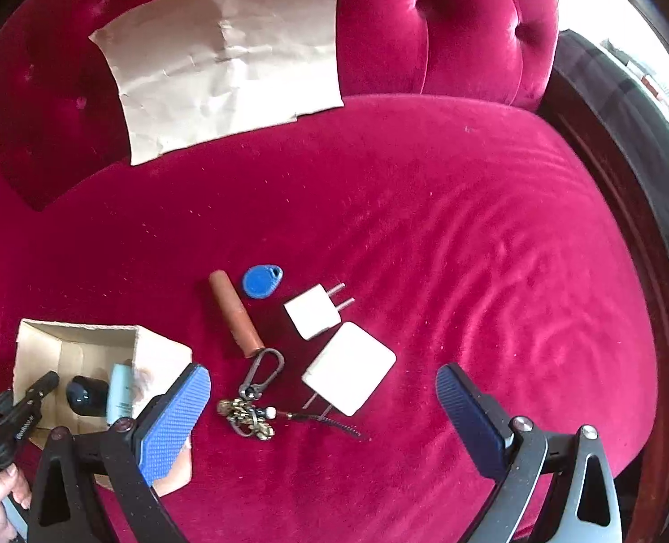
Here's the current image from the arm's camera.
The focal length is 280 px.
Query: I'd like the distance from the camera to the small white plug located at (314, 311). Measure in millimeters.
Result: Depth: 183 mm.
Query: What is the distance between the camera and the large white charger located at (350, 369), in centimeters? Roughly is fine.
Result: Somewhere near 17 cm.
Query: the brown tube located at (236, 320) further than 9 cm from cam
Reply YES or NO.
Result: YES
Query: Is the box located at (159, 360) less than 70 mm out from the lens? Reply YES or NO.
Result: NO
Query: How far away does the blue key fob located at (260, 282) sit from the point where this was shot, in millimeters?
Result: Maybe 214 mm.
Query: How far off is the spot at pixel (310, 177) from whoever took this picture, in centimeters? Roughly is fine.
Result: 26 cm from the camera.
